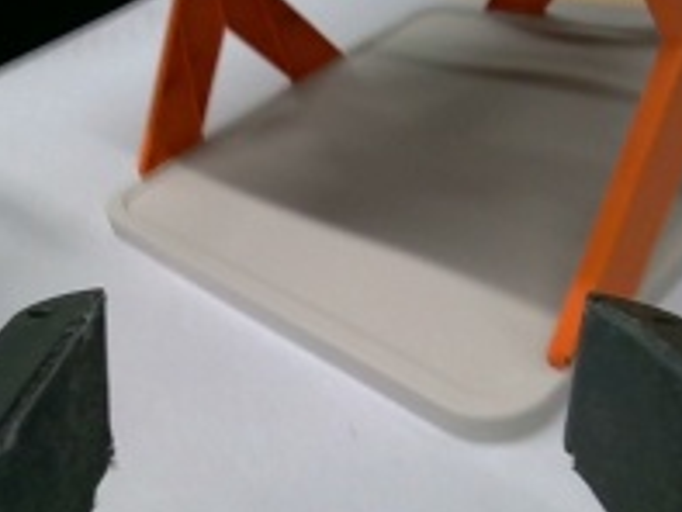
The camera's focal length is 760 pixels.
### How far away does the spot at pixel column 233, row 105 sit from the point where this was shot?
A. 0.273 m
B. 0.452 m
B.

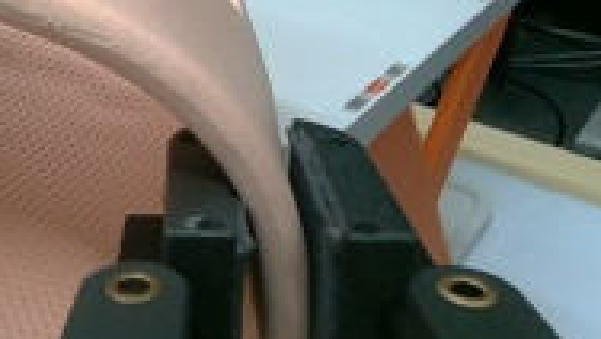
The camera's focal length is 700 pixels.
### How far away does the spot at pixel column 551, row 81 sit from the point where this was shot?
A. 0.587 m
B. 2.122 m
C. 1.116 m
B.

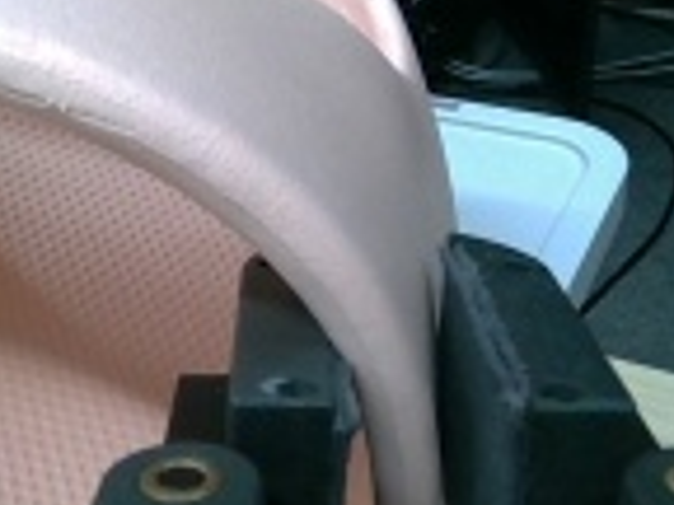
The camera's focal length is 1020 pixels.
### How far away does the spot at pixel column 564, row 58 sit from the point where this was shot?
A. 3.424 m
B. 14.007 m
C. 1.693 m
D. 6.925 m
C.

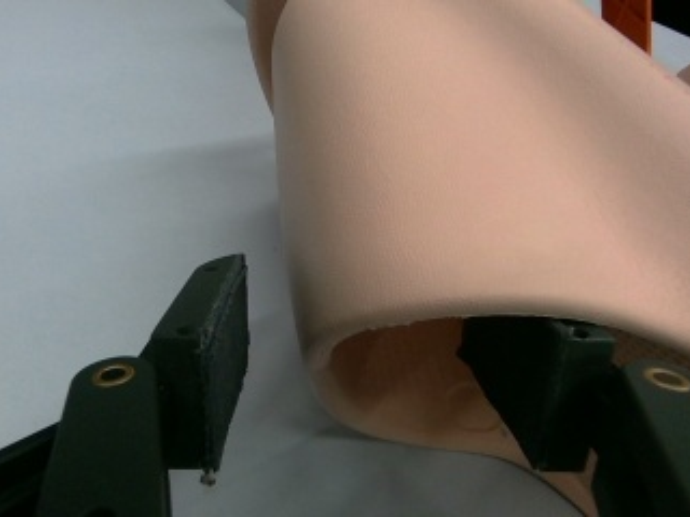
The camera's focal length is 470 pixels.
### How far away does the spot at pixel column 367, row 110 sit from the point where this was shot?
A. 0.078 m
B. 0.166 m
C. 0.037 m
A.

